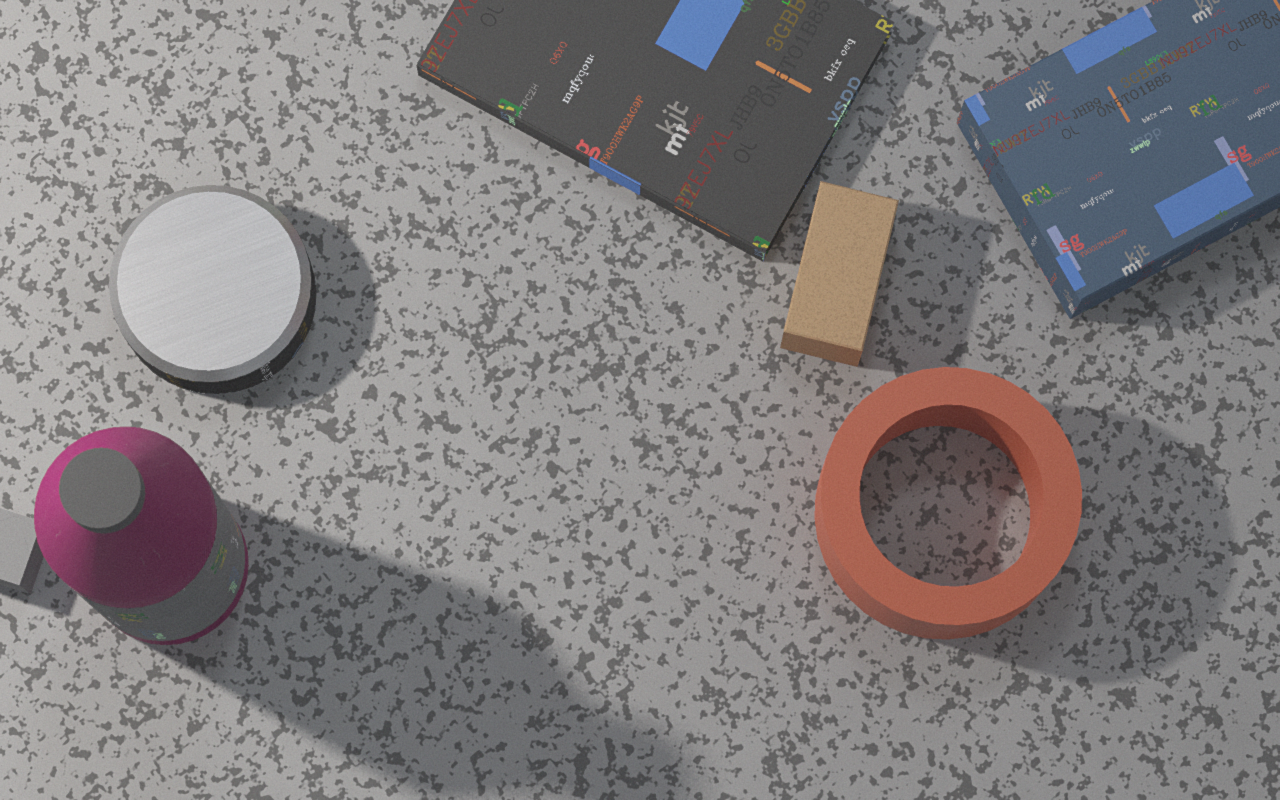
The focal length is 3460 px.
(1) Distance from the spot at pixel <960, 195> to the can seen at <213, 289>? Use centimeters.
Solution: 32 cm.
(2) Where along the depth axis is the can seen at <213, 289>, counting from the camera? Use centimeters.
Solution: 145 cm.
(3) Estimate depth: the book seen at <671, 93>. Use centimeters.
Solution: 149 cm.
(4) What's the depth of the box seen at <839, 274> in this frame? Use centimeters.
Solution: 145 cm.
(5) Tell me the distance between the camera and the spot at pixel <225, 273>. Use centimeters.
Solution: 145 cm.
(6) camera to the spot at pixel <1271, 141> distance pls
Use centimeters.
Solution: 146 cm.
(7) Find the depth of the spot at pixel <1101, 794>. Use centimeters.
Solution: 145 cm.
(8) So how far away from us is the spot at pixel <1063, 83> in this picture? Use centimeters.
Solution: 147 cm.
